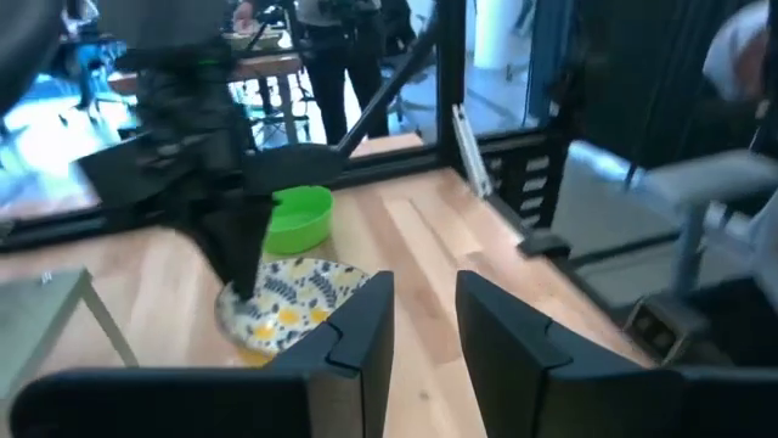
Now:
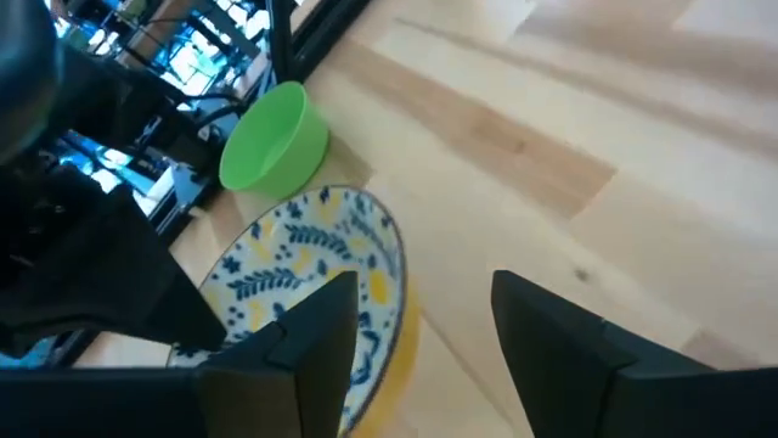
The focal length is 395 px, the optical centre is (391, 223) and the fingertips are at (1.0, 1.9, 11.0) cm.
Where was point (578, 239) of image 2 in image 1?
[435, 376]
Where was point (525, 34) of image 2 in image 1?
[470, 260]
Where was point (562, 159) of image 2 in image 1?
[450, 335]
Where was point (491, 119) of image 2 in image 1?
[429, 292]
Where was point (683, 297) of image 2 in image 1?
[466, 431]
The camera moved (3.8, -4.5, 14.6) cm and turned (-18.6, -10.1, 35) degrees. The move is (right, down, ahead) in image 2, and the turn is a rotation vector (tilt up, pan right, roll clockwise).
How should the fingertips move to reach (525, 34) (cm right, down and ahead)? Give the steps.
In image 1: (470, 260)
Lens distortion: small
Without the rotation = (470, 260) rotated by (18.6, 10.1, -35) degrees = (514, 56)
Disparity in y = 56 - 34 = 22 px
Pixels from centre = 56 - 223 = -167 px
Depth = (focal length · move down - pixels from centre · move ahead) / disparity = (395 · (-4.5) - (-167) · 14.6) / 22 = (-1777.5 - (-2438.2)) / 22 = 660.7 / 22 = 30.0 cm
Right of the camera = (x - centre x) · depth / focal length = (525 - 391) · 30.0 / 395 = 10.2 cm
Down from the camera = (y - centre y) · depth / focal length = (34 - 223) · 30.0 / 395 = -14.4 cm
Offset = (right, down, depth) - fingertips = (10.2, -14.4, 30.0) - (1.0, 1.9, 11.0) = (9.2, -16.3, 19.0) cm
Is that point where the fingertips would close? no
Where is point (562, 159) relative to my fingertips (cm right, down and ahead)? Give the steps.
In image 1: (450, 335)
Lens distortion: small
Without the rotation = (450, 335) rotated by (18.6, 10.1, -35) degrees = (536, 137)
Disparity in x = 536 - 562 = -26 px
Pixels from centre = 536 - 391 = 145 px
Depth = (focal length · move right - pixels from centre · move ahead) / disparity = (395 · 3.8 - 145 · 14.6) / (-26) = (1501 - 2117) / (-26) = -616 / (-26) = 23.7 cm
Right of the camera = (x - centre x) · depth / focal length = (562 - 391) · 23.7 / 395 = 10.3 cm
Down from the camera = (y - centre y) · depth / focal length = (159 - 223) · 23.7 / 395 = -3.8 cm
Offset = (right, down, depth) - fingertips = (10.3, -3.8, 23.7) - (1.0, 1.9, 11.0) = (9.3, -5.7, 12.7) cm
Is that point where the fingertips would close? no
